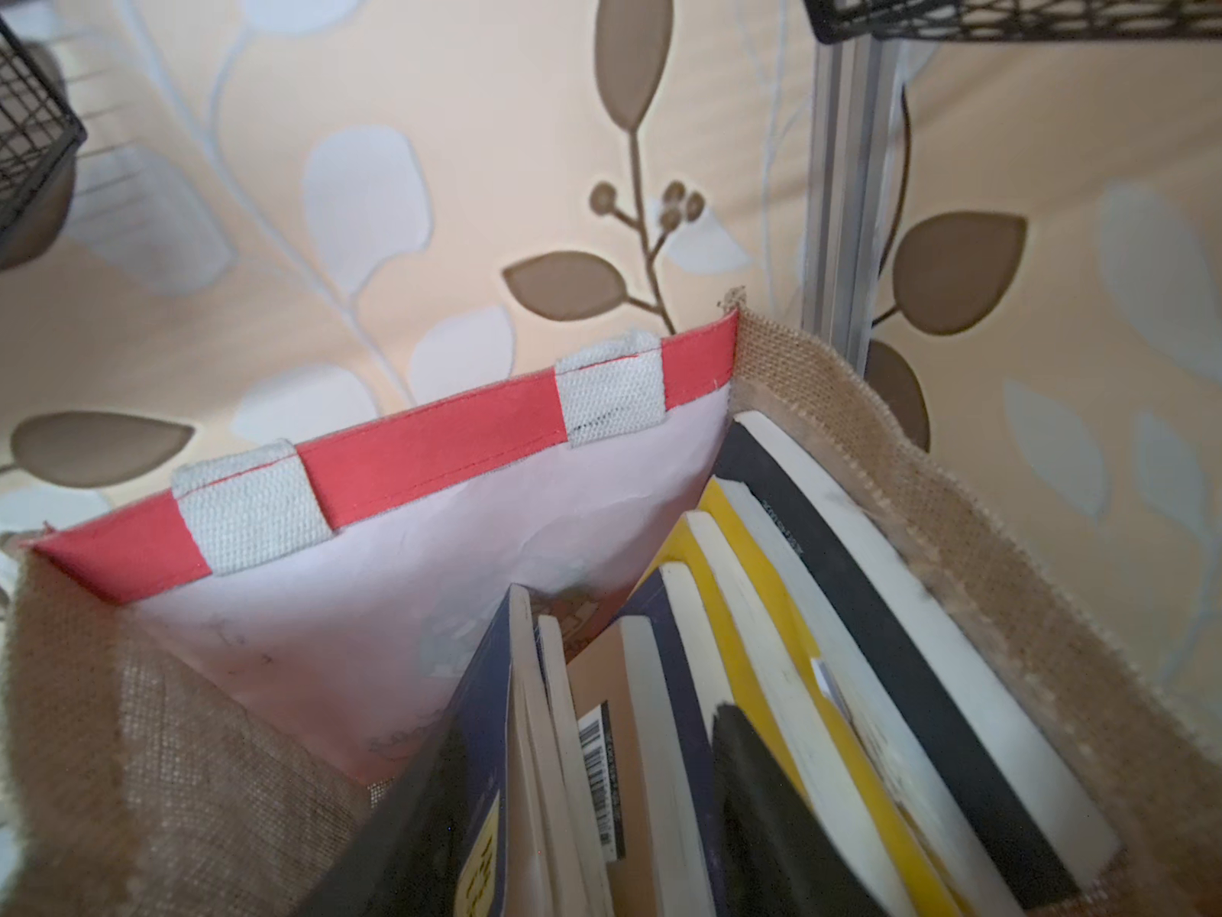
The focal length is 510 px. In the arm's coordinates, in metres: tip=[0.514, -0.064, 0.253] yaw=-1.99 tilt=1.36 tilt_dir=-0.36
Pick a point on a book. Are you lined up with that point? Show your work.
Book: at (615, 673)
Spot straight below the gripper: (650, 866)
Gap right in the picture ≈ -0.007 m
Gap up in the picture ≈ 0.050 m
Picture right, in the arm's axes = (cos(yaw), sin(yaw)) = (cos(-1.99), sin(-1.99)) = (-0.407, -0.913)
Picture up, in the arm's axes = (-sin(yaw), cos(yaw)) = (0.913, -0.407)
Move = gap right × picture right + gap up × picture up = -0.007 × (-0.407, -0.913) + 0.050 × (0.913, -0.407) = (0.048, -0.014) m
New position = tip + move = (0.514, -0.064) + (0.048, -0.014) = (0.562, -0.078) m
Distance to move = √(0.048² + (-0.014)²) = 0.050 m
Lined up (within 0.02 m)? 0.050 ≥ 0.02, so no
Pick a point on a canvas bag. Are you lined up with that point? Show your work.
Canvas bag: at (207, 708)
Spot straight below the gripper: (650, 866)
Gap right in the picture ≈ -0.151 m
Gap up in the picture ≈ 0.044 m
Picture right, in the arm's axes = (cos(yaw), sin(yaw)) = (cos(-1.99), sin(-1.99)) = (-0.407, -0.913)
Picture up, in the arm's axes = (-sin(yaw), cos(yaw)) = (0.913, -0.407)
Move = gap right × picture right + gap up × picture up = -0.151 × (-0.407, -0.913) + 0.044 × (0.913, -0.407) = (0.102, 0.120) m
New position = tip + move = (0.514, -0.064) + (0.102, 0.120) = (0.616, 0.056) m
Distance to move = √(0.102² + 0.120²) = 0.157 m
Lined up (within 0.02 m)? 0.157 ≥ 0.02, so no
